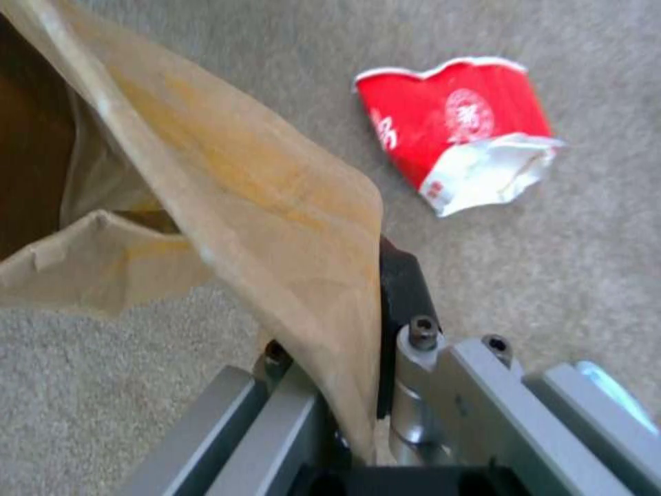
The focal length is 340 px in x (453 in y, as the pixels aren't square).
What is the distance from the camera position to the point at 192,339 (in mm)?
230

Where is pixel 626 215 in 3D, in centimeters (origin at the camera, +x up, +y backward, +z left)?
(2.4, -32.5, -28.9)

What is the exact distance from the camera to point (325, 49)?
27.8cm

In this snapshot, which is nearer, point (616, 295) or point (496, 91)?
point (496, 91)

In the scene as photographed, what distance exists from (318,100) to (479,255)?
0.548ft

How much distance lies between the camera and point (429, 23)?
0.307 m

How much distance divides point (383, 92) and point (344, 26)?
68 mm

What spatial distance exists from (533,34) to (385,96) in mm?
190

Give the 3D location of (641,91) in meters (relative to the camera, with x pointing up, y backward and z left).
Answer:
(0.121, -0.344, -0.320)

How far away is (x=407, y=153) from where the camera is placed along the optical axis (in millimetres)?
239

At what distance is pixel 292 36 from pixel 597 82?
305mm

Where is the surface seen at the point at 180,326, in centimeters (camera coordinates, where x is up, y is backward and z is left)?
(-4.0, -22.9, 10.3)

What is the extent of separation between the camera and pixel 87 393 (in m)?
0.213

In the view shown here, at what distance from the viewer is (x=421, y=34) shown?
0.994ft

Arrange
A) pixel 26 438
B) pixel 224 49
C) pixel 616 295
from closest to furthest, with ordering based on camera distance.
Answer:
pixel 26 438 < pixel 224 49 < pixel 616 295

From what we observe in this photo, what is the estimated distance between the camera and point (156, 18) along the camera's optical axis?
0.249 metres

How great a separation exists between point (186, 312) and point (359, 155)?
0.516 ft

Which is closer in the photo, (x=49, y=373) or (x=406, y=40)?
(x=49, y=373)

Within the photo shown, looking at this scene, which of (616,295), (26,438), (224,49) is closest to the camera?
(26,438)

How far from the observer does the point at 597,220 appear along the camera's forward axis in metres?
0.318

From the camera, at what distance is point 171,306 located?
230 millimetres

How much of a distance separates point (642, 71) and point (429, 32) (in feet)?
0.776
